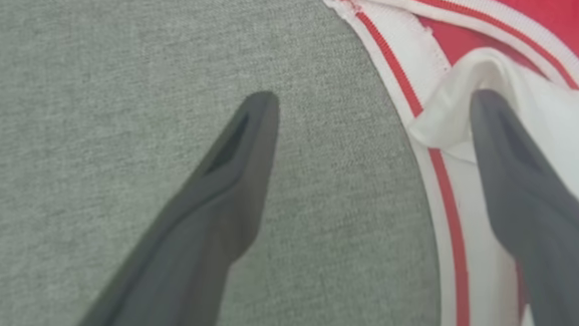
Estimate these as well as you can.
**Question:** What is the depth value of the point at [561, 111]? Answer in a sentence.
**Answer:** The distance between the lens and the point at [561, 111] is 12.3 cm.

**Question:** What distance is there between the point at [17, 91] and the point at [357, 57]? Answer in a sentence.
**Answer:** The actual distance between the point at [17, 91] and the point at [357, 57] is close to 11.8 cm.

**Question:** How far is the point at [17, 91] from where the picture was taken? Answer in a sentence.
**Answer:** From the viewpoint of this photo, the point at [17, 91] is 18.8 cm away.

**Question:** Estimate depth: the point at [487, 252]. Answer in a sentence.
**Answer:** The point at [487, 252] appears at a camera distance of 14.7 cm.

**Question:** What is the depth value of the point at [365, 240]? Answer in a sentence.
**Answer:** The camera is separated from the point at [365, 240] by 15.4 cm.

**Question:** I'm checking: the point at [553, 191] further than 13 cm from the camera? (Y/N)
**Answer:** N.

